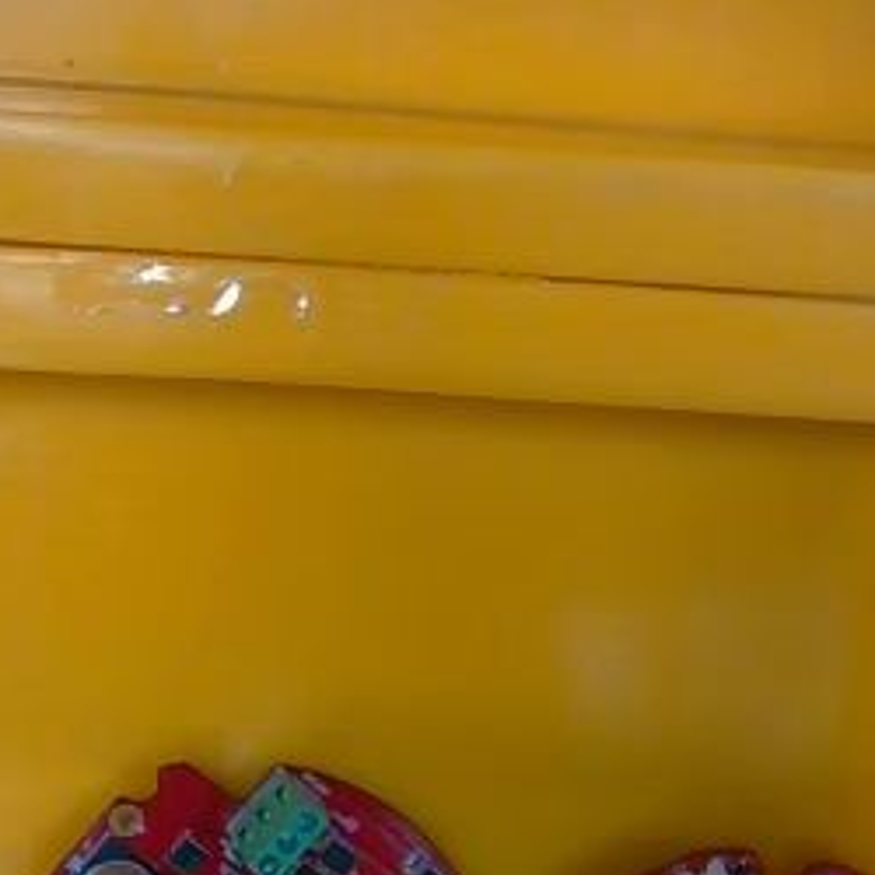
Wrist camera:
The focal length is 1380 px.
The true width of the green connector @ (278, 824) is 0.7 inches.
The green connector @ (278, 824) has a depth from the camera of 9.8 inches.
